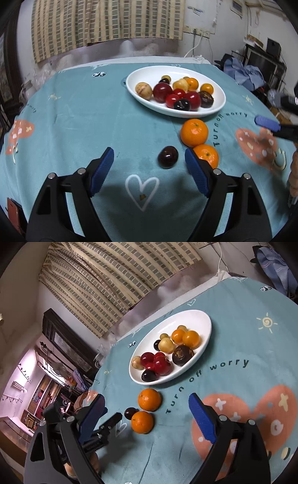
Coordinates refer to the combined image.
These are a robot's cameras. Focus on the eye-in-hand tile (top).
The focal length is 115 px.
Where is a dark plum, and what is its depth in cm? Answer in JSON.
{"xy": [168, 157], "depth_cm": 13.5}
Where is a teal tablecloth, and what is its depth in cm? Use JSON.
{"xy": [74, 115], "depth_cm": 21.1}
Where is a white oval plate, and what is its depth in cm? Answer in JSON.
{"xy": [141, 101], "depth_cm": 20.4}
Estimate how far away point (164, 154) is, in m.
0.137
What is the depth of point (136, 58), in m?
0.530
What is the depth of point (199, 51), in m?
0.995
